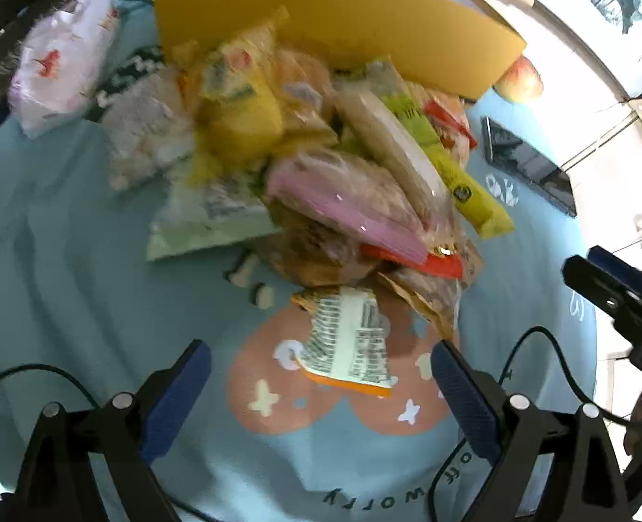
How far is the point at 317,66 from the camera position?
17.7cm

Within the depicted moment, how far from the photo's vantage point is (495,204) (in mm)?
151

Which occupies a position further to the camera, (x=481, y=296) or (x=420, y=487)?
(x=481, y=296)

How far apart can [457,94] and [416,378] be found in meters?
0.28

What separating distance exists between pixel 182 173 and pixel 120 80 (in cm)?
17.0

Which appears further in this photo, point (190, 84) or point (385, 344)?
point (385, 344)

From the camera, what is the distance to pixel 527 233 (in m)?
0.23

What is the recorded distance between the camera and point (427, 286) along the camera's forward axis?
0.559 feet

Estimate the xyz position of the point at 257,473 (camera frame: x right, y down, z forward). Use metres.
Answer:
(-0.038, 0.128, 0.136)

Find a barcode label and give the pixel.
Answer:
(344, 344)

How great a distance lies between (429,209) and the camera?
0.15 metres

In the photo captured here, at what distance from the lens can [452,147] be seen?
0.654 feet

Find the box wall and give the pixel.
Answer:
(320,15)

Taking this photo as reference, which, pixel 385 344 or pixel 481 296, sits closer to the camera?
pixel 385 344

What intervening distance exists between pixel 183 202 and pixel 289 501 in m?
0.19

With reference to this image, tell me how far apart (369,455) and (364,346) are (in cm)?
8.0

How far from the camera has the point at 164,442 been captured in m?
0.06

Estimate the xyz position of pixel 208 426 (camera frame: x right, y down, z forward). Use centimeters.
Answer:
(-6.6, 9.6, 13.9)

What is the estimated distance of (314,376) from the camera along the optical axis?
0.16 metres
